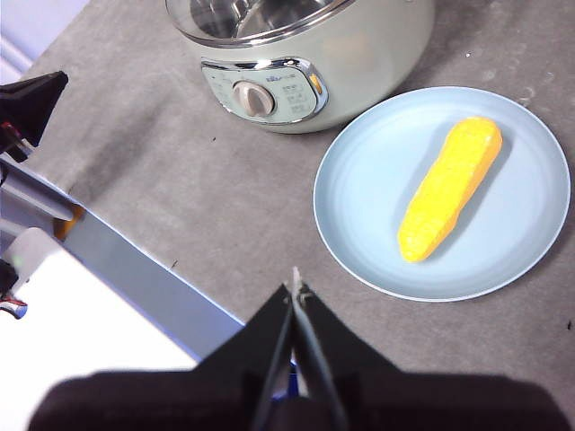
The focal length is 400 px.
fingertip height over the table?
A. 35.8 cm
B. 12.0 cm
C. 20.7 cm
C. 20.7 cm
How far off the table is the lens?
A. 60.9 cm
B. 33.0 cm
B. 33.0 cm
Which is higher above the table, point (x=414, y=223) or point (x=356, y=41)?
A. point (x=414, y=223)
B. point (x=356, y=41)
B. point (x=356, y=41)
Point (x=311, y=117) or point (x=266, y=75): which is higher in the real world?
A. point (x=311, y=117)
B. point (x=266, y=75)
B. point (x=266, y=75)
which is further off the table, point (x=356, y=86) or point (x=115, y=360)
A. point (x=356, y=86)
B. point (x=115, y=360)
A. point (x=356, y=86)
